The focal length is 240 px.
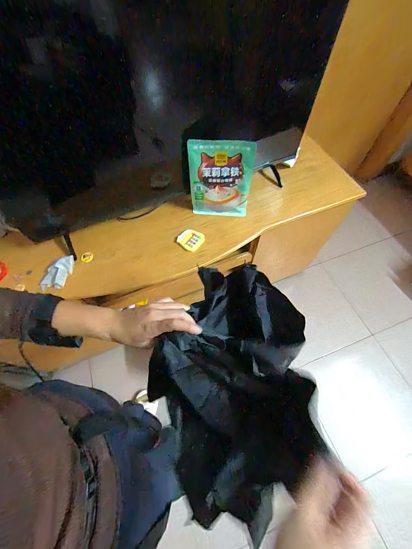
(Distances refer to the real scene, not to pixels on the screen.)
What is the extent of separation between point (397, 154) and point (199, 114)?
1.814 meters

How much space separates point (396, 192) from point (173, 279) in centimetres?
190.3

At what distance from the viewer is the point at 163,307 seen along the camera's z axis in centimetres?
38.7

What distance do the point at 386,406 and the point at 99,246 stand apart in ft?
5.194

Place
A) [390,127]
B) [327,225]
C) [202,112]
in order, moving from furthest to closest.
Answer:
[390,127]
[327,225]
[202,112]

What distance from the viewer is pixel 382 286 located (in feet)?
4.889

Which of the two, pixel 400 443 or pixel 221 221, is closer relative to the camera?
pixel 221 221

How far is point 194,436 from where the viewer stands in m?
0.351

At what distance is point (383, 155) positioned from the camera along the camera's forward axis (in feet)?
5.782

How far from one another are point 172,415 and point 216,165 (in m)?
0.672

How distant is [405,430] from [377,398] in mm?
161

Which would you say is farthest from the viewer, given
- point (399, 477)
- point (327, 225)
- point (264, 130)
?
point (399, 477)

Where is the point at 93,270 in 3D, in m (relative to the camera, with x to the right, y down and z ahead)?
(-0.370, -0.013, 0.790)

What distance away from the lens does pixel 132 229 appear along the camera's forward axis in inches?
33.70

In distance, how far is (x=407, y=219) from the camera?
1.722 m

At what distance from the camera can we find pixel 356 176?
1941 mm

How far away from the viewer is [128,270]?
2.597ft

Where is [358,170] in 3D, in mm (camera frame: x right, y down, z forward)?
(1220, -830, 1908)

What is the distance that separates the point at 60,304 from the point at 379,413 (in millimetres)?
1595

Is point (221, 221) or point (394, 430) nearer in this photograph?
point (221, 221)

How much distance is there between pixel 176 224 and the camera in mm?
863

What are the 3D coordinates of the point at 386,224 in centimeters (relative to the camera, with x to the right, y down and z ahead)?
(137.0, -37.8, 181.7)

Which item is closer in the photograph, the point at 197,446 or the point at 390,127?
the point at 197,446
